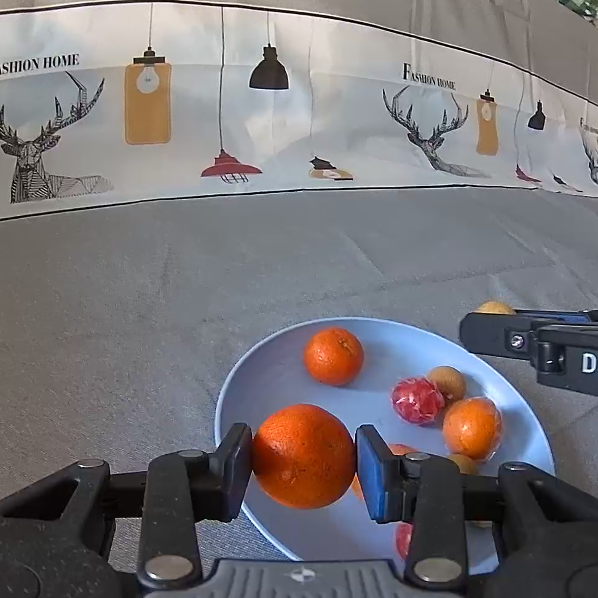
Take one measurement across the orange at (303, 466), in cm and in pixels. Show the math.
True size ≈ 3.3 cm
Opposite edges: (301, 404), (306, 508)
Apparent size = √((306 - 301)² + (508 - 404)²) = 104 px
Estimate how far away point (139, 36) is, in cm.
46.8
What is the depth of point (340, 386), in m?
0.29
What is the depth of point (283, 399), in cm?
27.6
